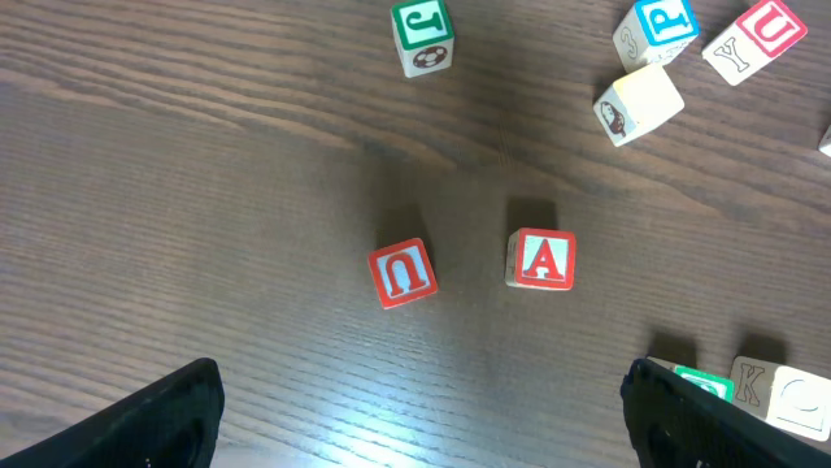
The side offset from the fingertips to the cube seen at (639, 103) works out to 12.1 cm to the right.
Relative to where the gripper currently aims, the block seen at (422, 27) lies 0.3 cm to the right and 7.2 cm up.
The gripper's vertical error to the cube seen at (639, 103), expressed in its own frame, is 3.6 cm up.
